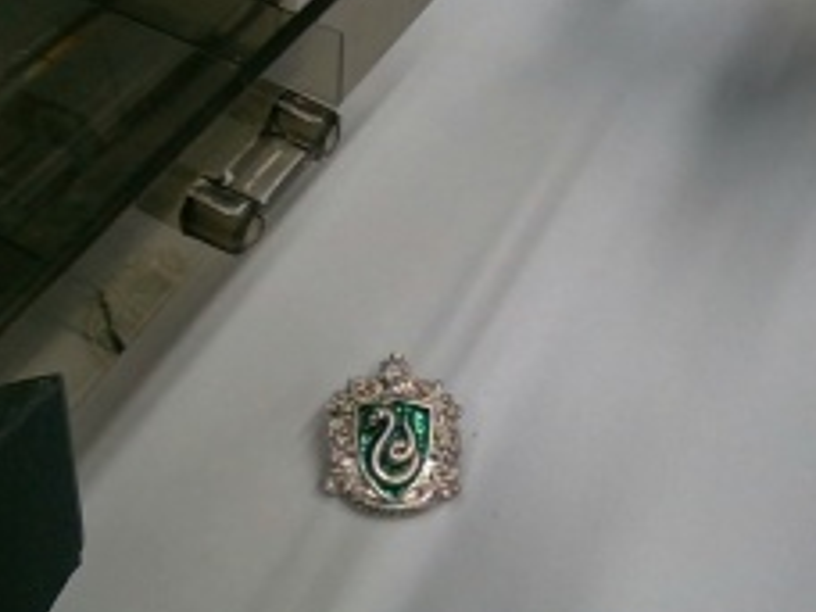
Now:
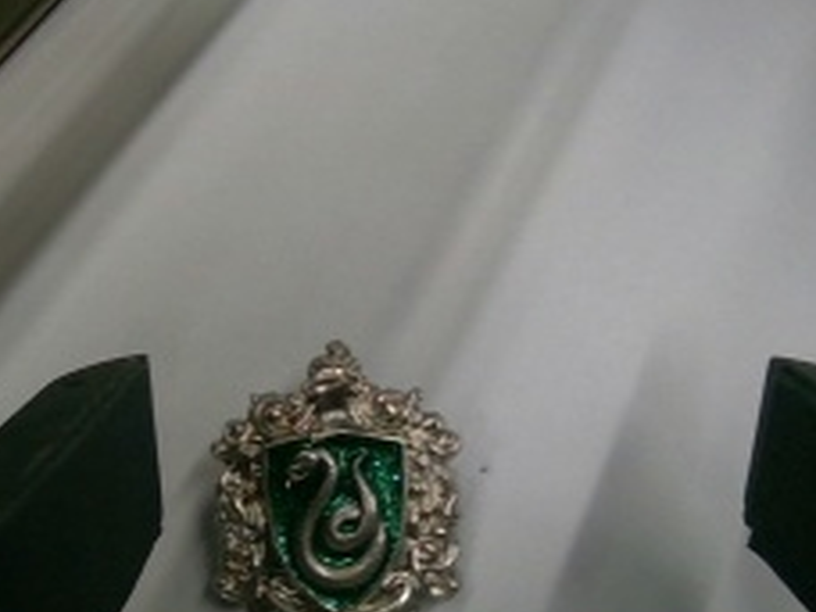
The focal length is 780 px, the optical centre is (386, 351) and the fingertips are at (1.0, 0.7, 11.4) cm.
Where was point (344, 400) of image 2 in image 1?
[400, 383]
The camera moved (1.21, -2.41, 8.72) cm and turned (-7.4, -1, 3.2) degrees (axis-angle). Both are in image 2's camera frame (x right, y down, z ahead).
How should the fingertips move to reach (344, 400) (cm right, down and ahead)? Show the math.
Same point in image 1: (400, 383)
Lens distortion: small
Corrected for the turn = (400, 383) rotated by (7.4, 1, -3.2) degrees = (413, 281)
Shift in y = 281 - 400 = -119 px
Pixels from centre = 281 - 351 = -70 px
Depth = (focal length · move down - pixels from centre · move ahead) / shift = (780 · (-2.41) - (-70) · 8.72) / (-119) = (-1879.8 - (-610.4)) / (-119) = -1269.4 / (-119) = 10.7 cm
Right of the camera = (x - centre x) · depth / focal length = (344 - 386) · 10.7 / 780 = -0.6 cm
Down from the camera = (y - centre y) · depth / focal length = (400 - 351) · 10.7 / 780 = 0.7 cm
Offset = (right, down, depth) - fingertips = (-0.6, 0.7, 10.7) - (1.0, 0.7, 11.4) = (-1.6, 0.0, -0.7) cm
Is that point where the fingertips would close? yes
